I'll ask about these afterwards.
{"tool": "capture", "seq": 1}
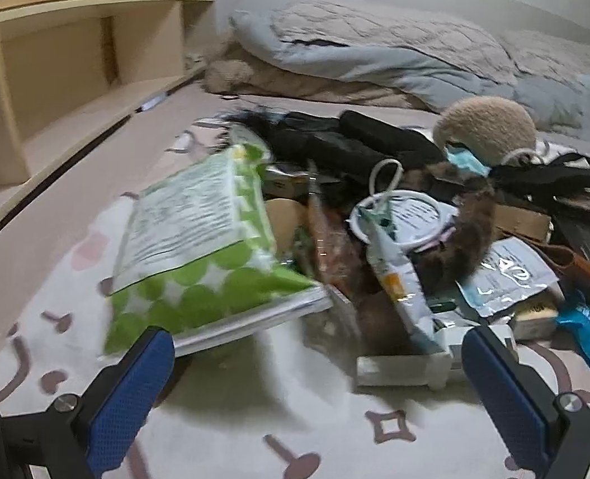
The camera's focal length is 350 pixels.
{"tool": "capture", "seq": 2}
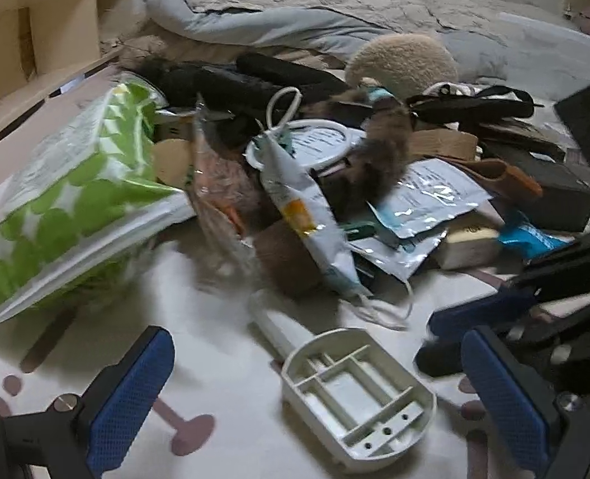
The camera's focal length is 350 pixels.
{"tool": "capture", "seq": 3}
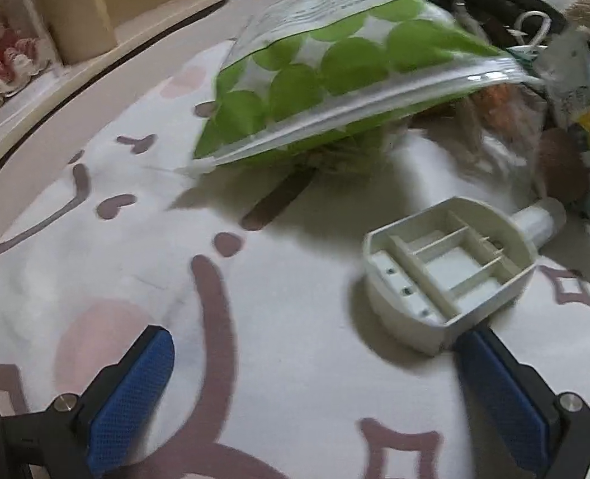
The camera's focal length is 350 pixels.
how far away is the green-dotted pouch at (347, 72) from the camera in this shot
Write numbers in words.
eleven centimetres
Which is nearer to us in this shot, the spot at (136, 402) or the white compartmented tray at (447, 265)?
the spot at (136, 402)
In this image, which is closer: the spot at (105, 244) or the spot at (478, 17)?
the spot at (105, 244)
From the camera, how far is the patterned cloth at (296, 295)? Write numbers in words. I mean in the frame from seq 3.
twelve centimetres
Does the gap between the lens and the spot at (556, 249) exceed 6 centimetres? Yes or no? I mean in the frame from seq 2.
yes
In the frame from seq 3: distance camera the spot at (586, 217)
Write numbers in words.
fourteen centimetres
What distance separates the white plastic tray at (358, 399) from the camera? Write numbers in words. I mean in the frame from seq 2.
fourteen centimetres
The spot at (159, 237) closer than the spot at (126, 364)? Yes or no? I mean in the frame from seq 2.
no
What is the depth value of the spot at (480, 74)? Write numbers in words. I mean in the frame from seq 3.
ten centimetres
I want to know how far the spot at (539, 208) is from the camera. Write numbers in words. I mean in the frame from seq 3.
thirteen centimetres
